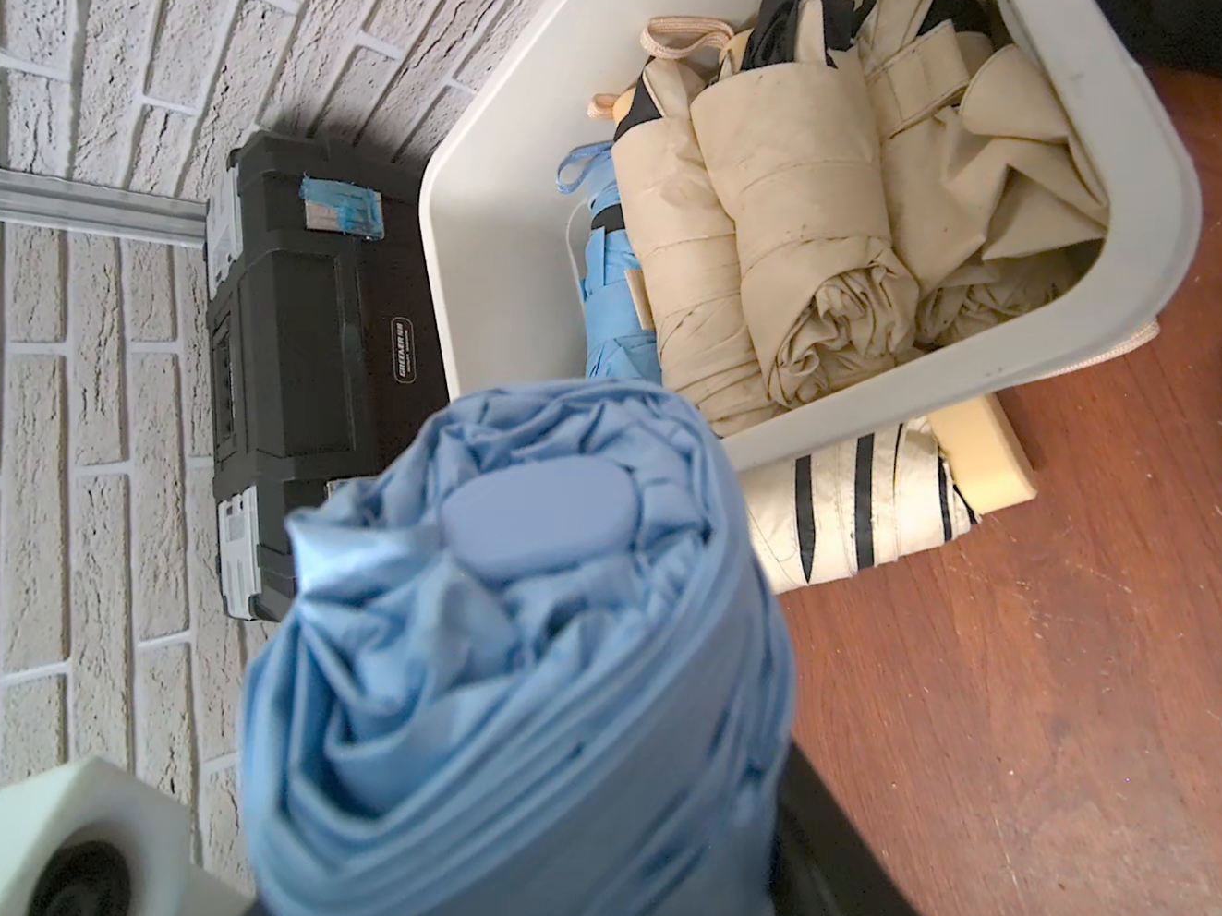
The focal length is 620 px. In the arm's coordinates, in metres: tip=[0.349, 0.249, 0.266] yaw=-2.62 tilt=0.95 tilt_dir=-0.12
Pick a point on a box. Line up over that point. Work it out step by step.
Box: pixel (1148, 148)
Spot straight below the gripper: (586, 728)
Offset right in the picture ≈ 0.054 m
Offset up in the picture ≈ 0.098 m
Picture right, in the arm's axes = (cos(yaw), sin(yaw)) = (cos(-2.62), sin(-2.62)) = (-0.867, -0.498)
Picture up, in the arm's axes = (-sin(yaw), cos(yaw)) = (0.498, -0.867)
Move = offset right * picture right + offset up * picture up = 0.054 * (-0.867, -0.498) + 0.098 * (0.498, -0.867) = (0.002, -0.112) m
Goal = tip + move = (0.349, 0.249) + (0.002, -0.112) = (0.351, 0.137) m
Distance to move = sqrt(0.002^2 + (-0.112)^2) = 0.112 m
Lined up before moving (within 0.02 m)? 0.112 >= 0.02, so no
